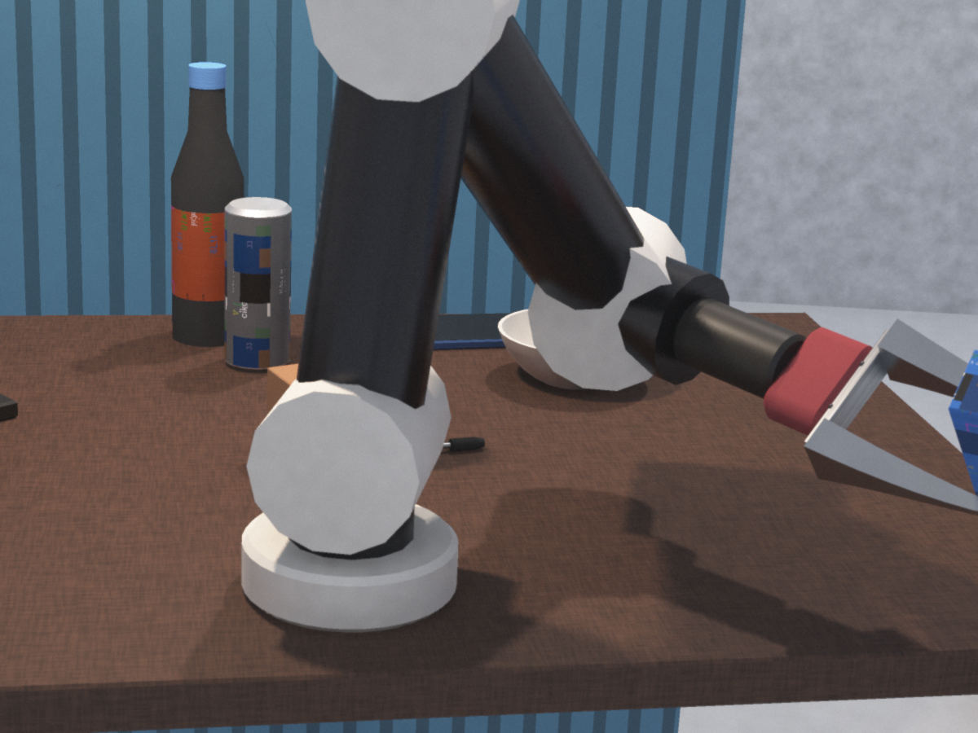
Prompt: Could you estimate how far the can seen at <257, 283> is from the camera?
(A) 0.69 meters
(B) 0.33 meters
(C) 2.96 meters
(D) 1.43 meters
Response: (D) 1.43 meters

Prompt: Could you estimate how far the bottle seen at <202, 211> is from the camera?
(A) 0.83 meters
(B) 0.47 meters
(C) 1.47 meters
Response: (C) 1.47 meters

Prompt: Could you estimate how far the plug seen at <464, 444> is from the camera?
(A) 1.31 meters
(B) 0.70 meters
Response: (A) 1.31 meters

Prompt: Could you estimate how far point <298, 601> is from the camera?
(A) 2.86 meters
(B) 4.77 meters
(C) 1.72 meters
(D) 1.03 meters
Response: (D) 1.03 meters

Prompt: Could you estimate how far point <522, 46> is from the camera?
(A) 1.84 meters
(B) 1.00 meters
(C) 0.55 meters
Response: (B) 1.00 meters

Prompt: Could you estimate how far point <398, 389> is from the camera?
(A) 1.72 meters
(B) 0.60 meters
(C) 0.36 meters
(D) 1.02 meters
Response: (D) 1.02 meters

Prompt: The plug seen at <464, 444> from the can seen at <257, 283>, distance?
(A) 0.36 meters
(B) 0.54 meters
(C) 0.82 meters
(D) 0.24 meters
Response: (D) 0.24 meters

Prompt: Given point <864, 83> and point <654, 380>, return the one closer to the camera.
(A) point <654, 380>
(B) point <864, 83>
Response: (A) point <654, 380>

